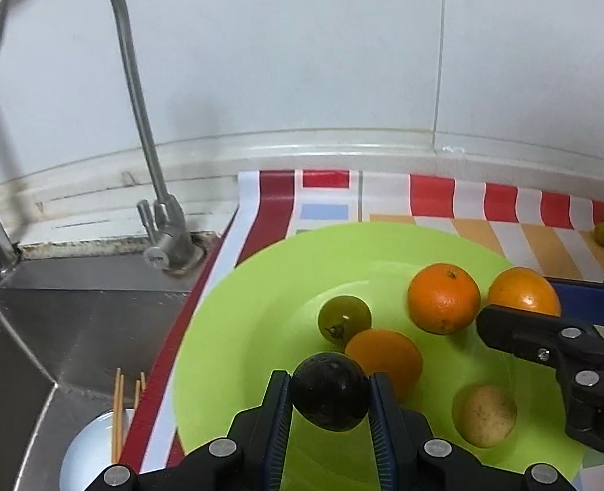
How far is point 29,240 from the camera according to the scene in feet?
1.163

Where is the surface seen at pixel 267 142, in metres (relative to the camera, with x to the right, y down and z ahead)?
(-0.033, -0.098, 0.326)

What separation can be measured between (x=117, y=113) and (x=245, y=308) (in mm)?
264

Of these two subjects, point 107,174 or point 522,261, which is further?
point 107,174

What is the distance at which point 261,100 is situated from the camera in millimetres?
305

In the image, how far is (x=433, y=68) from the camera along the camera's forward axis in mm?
267

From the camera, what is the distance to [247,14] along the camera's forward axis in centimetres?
25.6

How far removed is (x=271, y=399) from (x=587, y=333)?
0.103 metres

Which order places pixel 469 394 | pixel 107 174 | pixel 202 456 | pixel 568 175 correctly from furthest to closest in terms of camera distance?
pixel 107 174
pixel 568 175
pixel 469 394
pixel 202 456

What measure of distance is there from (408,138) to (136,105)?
0.757 ft

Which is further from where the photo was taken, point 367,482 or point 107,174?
point 107,174

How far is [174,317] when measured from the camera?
9.94 inches

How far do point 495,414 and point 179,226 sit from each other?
0.255 meters

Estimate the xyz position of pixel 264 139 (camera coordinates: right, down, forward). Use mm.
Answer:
(-36, -100, 326)

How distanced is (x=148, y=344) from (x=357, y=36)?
29.1 cm

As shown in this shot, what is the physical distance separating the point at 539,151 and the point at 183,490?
1.245 ft

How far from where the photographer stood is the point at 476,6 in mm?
224

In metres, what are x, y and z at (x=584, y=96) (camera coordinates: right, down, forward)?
(0.268, -0.159, 0.245)

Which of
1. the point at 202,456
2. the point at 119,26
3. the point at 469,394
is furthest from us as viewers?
the point at 119,26

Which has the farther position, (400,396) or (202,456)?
(400,396)

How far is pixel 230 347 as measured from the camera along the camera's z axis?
18.3 cm

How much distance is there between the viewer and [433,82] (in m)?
0.274

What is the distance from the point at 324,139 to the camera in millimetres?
319
